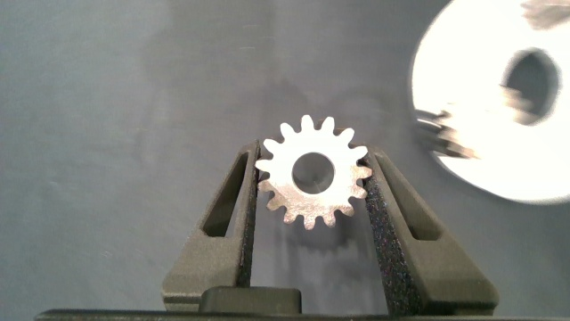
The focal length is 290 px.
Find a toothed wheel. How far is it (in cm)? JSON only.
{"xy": [312, 141], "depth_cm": 10.5}
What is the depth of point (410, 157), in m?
0.19
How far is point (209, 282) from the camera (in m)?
0.07
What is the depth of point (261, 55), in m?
0.19
